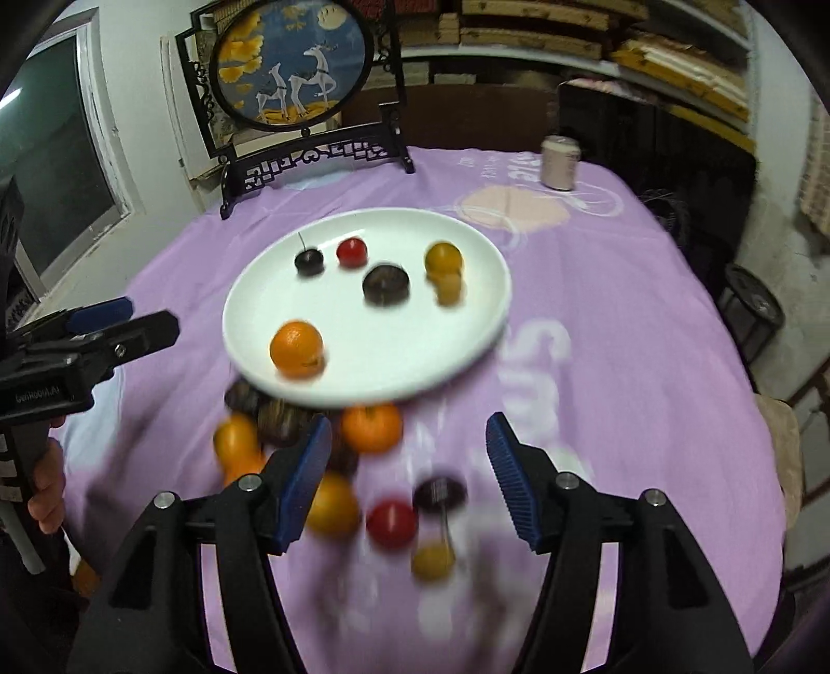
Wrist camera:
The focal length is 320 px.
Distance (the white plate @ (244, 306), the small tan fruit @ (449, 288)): 192 mm.
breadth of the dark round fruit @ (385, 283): 41 mm.
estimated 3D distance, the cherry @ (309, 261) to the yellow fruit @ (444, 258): 136 mm.
